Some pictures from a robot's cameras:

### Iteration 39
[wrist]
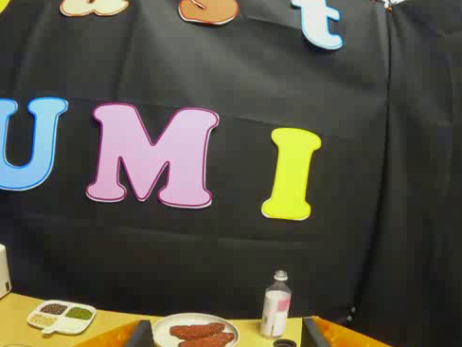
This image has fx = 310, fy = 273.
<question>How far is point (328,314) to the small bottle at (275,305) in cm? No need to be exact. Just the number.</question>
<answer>48</answer>
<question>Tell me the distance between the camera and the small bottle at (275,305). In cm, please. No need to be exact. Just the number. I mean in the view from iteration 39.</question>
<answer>64</answer>

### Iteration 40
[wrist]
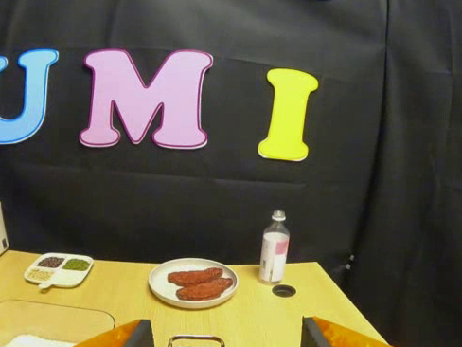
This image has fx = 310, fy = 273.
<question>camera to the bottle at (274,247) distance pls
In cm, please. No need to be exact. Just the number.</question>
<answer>67</answer>
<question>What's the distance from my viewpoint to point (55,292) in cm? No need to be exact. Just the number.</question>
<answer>55</answer>

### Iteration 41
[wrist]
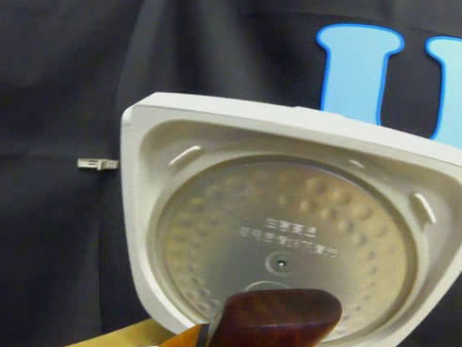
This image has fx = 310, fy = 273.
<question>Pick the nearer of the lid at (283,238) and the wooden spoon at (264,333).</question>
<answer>wooden spoon</answer>
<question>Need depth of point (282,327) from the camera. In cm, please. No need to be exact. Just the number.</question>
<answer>7</answer>
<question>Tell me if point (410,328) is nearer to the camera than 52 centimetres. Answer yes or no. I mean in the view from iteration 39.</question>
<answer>No.</answer>
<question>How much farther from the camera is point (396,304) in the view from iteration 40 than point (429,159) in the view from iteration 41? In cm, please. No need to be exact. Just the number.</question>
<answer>68</answer>
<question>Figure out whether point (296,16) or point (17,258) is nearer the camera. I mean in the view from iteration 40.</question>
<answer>point (17,258)</answer>
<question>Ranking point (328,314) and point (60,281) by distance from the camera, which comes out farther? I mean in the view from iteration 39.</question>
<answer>point (328,314)</answer>
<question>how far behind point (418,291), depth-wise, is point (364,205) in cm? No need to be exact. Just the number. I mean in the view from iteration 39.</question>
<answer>25</answer>
